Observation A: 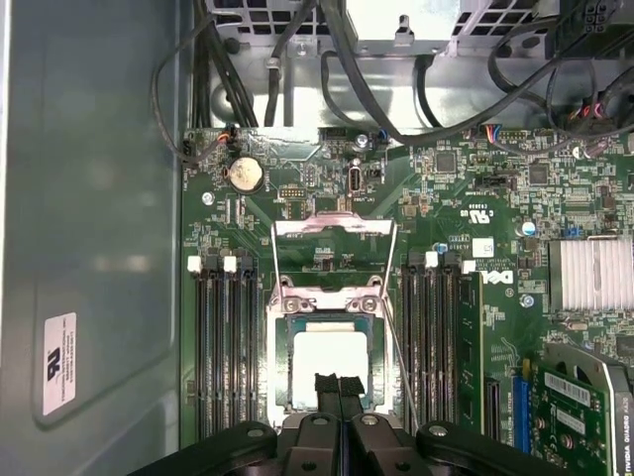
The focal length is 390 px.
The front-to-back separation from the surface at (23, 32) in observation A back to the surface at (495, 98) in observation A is 5.7 inches.
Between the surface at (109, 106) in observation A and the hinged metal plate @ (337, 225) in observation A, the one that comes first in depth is the surface at (109, 106) in observation A.
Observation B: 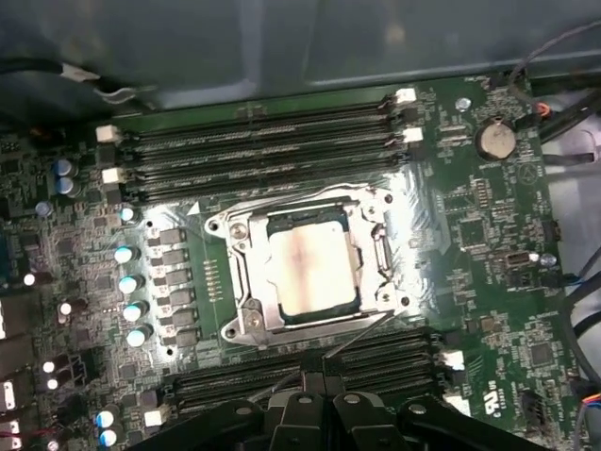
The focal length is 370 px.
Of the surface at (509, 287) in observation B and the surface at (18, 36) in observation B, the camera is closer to the surface at (18, 36) in observation B.
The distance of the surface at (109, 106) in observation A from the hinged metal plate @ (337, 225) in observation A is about 5.3 inches.
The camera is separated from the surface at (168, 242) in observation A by 9.0 inches.
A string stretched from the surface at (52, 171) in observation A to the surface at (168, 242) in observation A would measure 4.1 inches.
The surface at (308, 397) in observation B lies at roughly 4.5 inches from the camera.
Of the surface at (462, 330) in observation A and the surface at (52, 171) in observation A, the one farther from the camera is the surface at (462, 330) in observation A.
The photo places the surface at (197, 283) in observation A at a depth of 9.3 inches.
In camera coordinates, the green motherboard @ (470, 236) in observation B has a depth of 8.3 inches.
